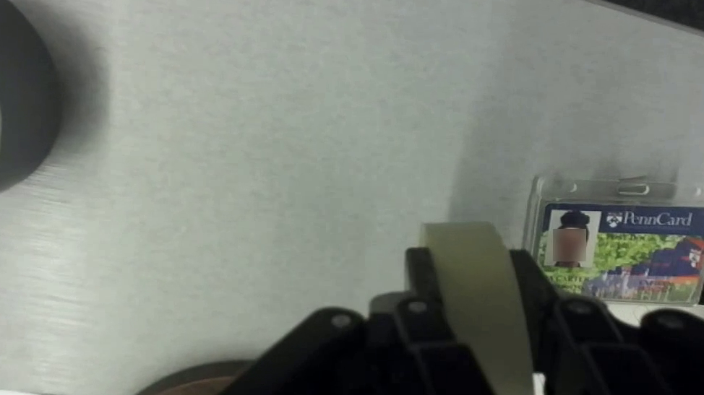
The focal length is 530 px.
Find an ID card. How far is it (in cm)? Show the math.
Position in the image: (623, 252)
Opposite edges: (624, 300), (627, 204)
Span in the image = √((627 - 624)² + (300 - 204)²) = 96 px
Real span ≈ 5.3 cm
Depth = focal length × real span / span in the image = 530 × 5.3 / 96 = 29.3 cm
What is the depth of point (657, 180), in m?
0.275
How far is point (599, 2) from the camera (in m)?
0.247
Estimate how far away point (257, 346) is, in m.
0.288
